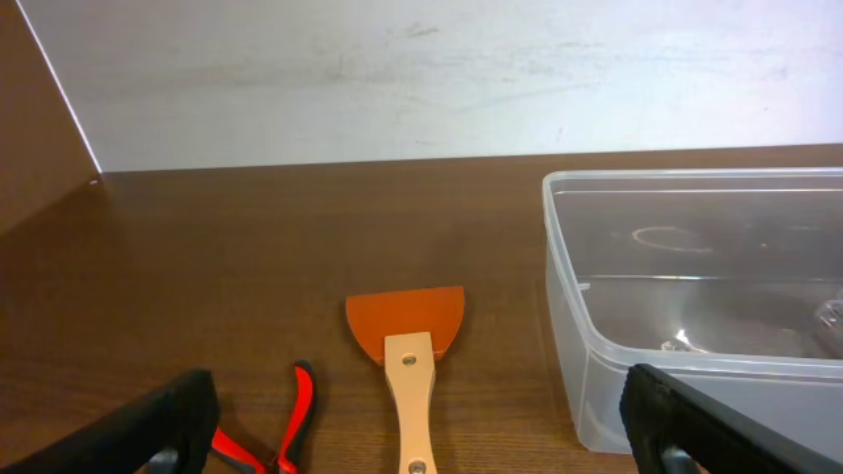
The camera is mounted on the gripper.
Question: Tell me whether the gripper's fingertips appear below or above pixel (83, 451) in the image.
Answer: above

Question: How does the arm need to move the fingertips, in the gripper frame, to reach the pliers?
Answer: left 77 mm, down 152 mm, forward 101 mm

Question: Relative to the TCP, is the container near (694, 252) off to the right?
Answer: yes

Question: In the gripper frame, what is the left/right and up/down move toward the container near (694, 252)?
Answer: right 220 mm, down 89 mm

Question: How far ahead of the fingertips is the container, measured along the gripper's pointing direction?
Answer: 232 mm

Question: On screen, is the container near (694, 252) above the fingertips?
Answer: yes

